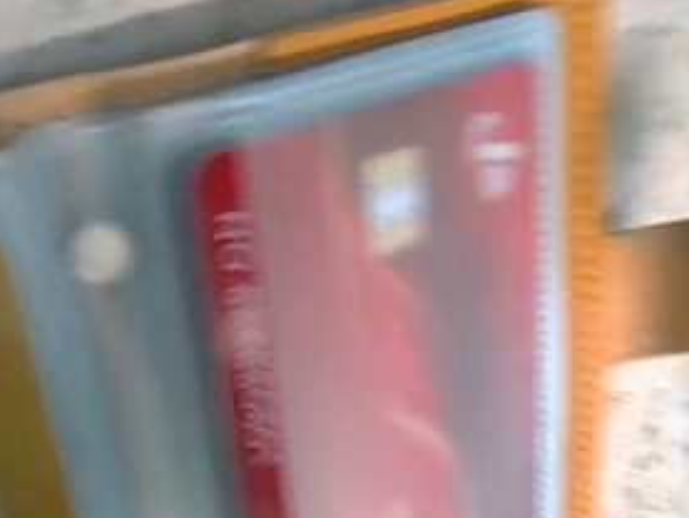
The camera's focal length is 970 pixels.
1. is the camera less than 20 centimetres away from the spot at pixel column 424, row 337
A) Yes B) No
A
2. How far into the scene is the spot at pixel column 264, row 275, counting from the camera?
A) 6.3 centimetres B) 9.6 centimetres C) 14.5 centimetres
B
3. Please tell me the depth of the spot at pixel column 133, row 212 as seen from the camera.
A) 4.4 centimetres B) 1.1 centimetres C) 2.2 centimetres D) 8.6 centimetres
D
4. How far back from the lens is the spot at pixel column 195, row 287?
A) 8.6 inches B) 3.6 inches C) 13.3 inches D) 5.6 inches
B
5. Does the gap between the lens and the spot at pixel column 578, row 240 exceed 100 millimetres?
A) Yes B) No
A
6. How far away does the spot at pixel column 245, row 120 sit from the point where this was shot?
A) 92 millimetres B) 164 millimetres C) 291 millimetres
A
